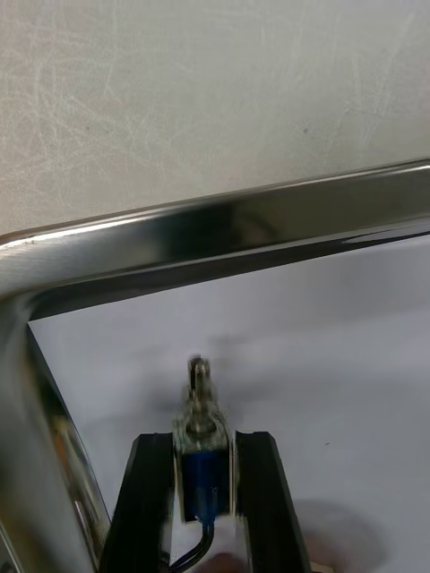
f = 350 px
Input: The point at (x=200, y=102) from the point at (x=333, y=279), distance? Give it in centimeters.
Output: about 6.3cm
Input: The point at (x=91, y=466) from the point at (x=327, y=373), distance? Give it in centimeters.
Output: about 8.5cm
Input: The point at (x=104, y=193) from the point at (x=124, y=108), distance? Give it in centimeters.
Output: about 2.3cm
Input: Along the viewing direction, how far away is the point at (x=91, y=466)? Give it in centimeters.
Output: about 11.8cm
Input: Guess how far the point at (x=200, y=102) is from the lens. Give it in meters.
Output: about 0.093m
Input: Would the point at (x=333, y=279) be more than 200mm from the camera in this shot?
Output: no
